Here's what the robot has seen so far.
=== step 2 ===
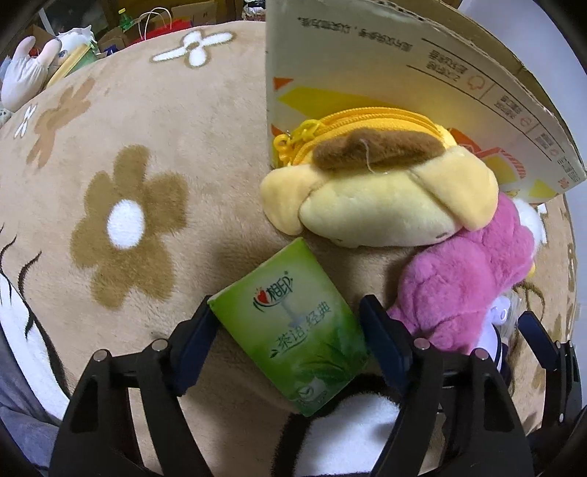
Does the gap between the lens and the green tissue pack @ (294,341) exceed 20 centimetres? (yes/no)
No.
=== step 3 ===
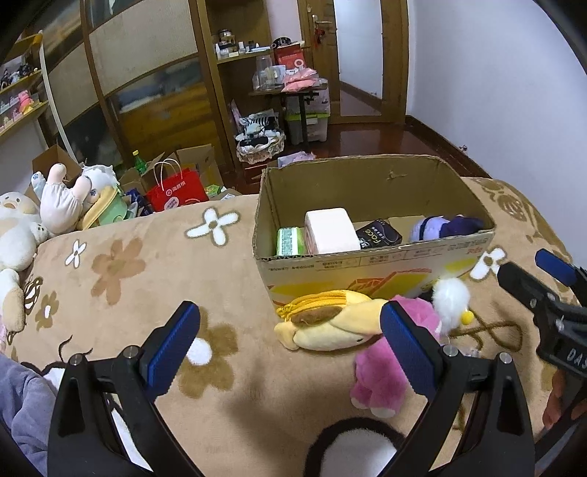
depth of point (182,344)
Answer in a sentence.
Point (182,344) sits about 8.3 centimetres away.
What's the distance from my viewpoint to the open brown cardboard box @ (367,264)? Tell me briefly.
Somewhere near 17.6 centimetres.
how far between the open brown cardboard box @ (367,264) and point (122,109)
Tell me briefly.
Somewhere around 155.0 centimetres.
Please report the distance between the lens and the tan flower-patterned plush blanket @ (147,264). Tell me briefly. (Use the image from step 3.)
Close to 32.7 centimetres.
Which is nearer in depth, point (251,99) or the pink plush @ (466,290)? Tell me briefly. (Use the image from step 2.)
Looks like the pink plush @ (466,290).
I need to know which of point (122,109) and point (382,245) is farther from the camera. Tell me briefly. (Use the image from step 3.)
Probably point (122,109).
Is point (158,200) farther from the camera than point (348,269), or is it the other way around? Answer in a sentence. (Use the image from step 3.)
It would be point (158,200).
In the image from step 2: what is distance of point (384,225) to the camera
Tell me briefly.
Approximately 7.9 centimetres.
